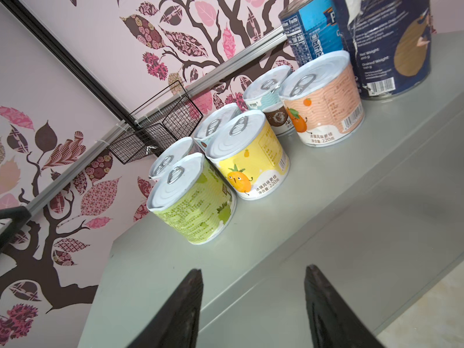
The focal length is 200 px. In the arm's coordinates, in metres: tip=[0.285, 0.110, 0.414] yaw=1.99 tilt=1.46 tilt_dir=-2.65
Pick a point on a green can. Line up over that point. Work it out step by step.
Green can: pixel (189, 199)
Going straight down, the gripper lands at: (293, 318)
Error right in the picture ≈ -0.064 m
Error up in the picture ≈ 0.082 m
Picture right, in the arm's axes = (cos(yaw), sin(yaw)) = (cos(1.99), sin(1.99)) = (-0.407, 0.913)
Picture up, in the arm's axes = (-sin(yaw), cos(yaw)) = (-0.913, -0.407)
Move = error right * picture right + error up * picture up = -0.064 * (-0.407, 0.913) + 0.082 * (-0.913, -0.407) = (-0.049, -0.092) m
Goal = tip + move = (0.285, 0.110) + (-0.049, -0.092) = (0.236, 0.018) m
Length of the move = sqrt((-0.049)^2 + (-0.092)^2) = 0.104 m
Already lined up (within 0.02 m)? 0.104 >= 0.02, so no
